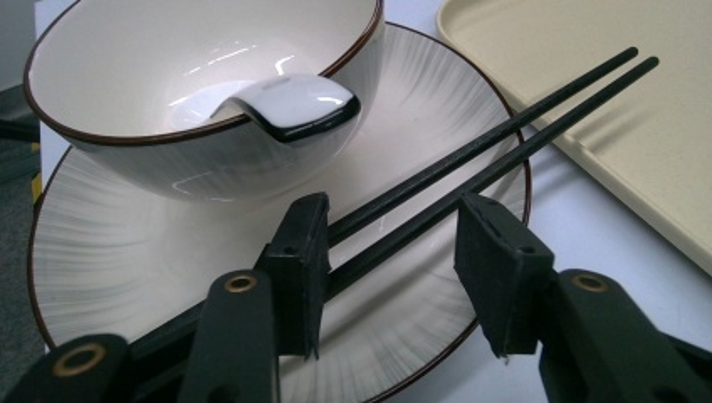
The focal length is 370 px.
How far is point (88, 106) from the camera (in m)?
0.121
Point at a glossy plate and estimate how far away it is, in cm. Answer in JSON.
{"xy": [135, 247], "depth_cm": 14.8}
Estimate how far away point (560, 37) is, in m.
0.200
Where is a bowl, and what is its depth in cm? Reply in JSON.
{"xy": [140, 64], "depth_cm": 14.2}
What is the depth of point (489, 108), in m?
0.145
